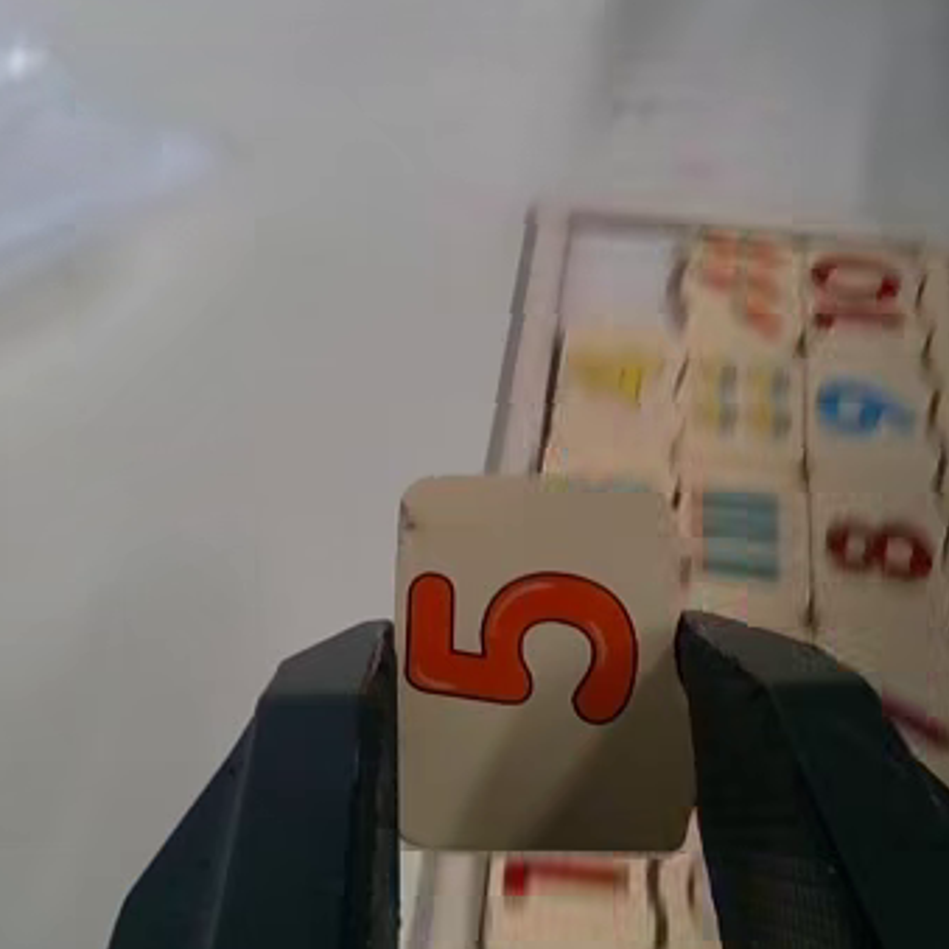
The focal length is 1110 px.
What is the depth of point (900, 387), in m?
0.247
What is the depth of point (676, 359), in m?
0.253
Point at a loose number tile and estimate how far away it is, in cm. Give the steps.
Position in the image: (541, 667)
Edge pixels: (544, 477), (544, 852)
Apparent size = 852 − 477 = 375 px
Actual size ≈ 3.4 cm
Distance = focal length × actual size / apparent size = 1110 × 3.4 / 375 = 10.1 cm
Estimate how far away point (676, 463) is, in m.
0.236
